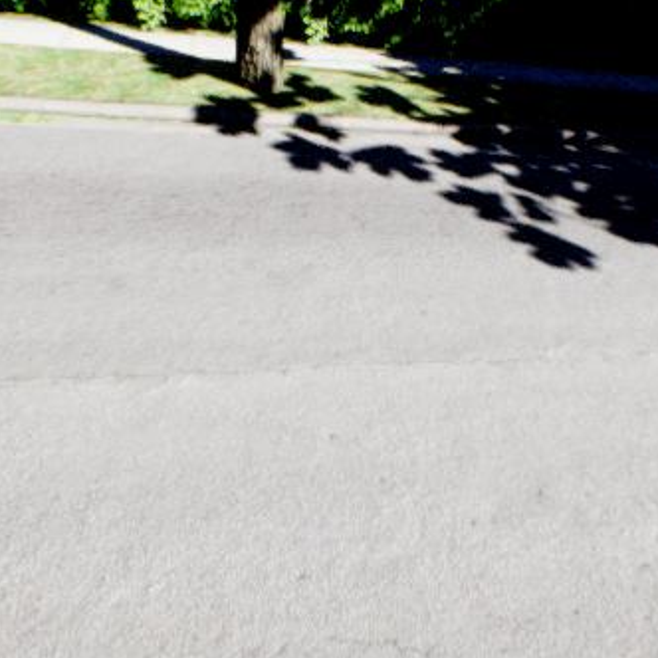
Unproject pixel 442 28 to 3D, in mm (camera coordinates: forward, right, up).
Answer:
(10498, 1966, 5157)

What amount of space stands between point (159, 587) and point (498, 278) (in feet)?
12.7

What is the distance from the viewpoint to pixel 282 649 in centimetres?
309

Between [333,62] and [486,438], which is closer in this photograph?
[486,438]

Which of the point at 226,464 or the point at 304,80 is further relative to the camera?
the point at 304,80

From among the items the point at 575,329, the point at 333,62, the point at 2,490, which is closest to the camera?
the point at 2,490

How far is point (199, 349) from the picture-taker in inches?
181

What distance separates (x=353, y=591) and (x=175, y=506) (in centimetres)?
108

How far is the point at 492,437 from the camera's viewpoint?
167 inches

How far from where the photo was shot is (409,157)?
25.0ft

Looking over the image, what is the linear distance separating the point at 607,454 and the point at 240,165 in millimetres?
4732

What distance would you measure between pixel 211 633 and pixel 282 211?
408 cm

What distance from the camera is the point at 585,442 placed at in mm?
4271

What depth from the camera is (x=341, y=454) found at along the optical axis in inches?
157

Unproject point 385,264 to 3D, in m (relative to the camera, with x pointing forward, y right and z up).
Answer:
(5.70, 0.52, 0.60)

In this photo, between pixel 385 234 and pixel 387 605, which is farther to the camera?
pixel 385 234

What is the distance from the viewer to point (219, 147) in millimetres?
7216

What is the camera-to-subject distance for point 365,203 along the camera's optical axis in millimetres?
6568

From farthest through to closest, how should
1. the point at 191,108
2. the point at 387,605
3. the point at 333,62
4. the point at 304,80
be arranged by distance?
the point at 333,62
the point at 304,80
the point at 191,108
the point at 387,605

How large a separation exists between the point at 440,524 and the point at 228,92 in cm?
655

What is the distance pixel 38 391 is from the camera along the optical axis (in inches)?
164

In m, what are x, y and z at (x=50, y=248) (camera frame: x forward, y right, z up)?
(5.35, -2.28, 0.68)

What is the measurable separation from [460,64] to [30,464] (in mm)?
9553
